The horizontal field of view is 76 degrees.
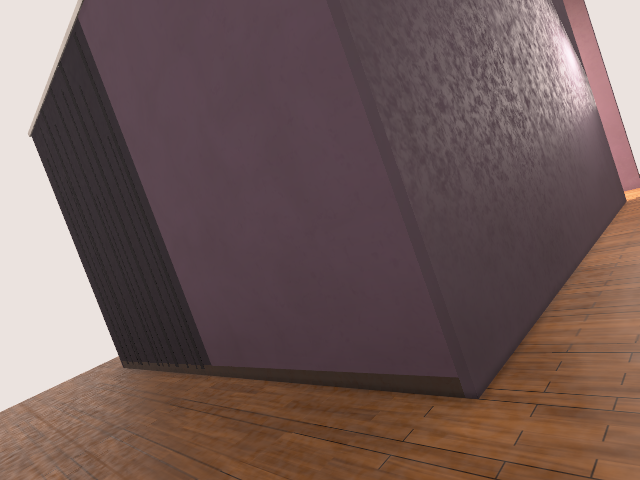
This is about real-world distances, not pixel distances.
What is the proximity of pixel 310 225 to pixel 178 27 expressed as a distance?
1.198 m

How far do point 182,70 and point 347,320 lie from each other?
1.495 meters

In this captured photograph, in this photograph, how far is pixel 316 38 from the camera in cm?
148.8

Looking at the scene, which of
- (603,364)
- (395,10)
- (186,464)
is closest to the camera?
(603,364)

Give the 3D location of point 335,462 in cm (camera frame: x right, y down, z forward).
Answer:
(5.2, 74.8, 139.1)

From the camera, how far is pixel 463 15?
205.1 centimetres

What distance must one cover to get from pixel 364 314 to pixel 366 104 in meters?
0.831

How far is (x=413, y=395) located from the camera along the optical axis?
164.4 centimetres

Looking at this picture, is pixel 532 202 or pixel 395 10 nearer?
pixel 395 10

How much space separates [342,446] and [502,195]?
1303 millimetres

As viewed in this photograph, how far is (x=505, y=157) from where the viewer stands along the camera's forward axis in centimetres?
204.6

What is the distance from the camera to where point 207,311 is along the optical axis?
268.0 cm

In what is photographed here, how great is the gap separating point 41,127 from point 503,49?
400.6cm

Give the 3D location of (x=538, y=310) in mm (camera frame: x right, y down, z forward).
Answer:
(1026, 331, 1944)

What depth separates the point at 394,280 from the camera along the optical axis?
156.2 cm

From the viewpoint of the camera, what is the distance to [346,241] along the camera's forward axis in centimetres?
167.2

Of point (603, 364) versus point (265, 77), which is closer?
point (603, 364)

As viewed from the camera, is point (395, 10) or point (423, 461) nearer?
point (423, 461)

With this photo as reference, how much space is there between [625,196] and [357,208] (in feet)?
11.622

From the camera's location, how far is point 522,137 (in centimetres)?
225.6

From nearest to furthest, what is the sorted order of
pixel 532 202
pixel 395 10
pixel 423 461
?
pixel 423 461 < pixel 395 10 < pixel 532 202

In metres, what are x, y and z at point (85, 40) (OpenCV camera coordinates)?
(-1.564, -1.330, 2.759)

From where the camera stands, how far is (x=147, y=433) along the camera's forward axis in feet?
7.440
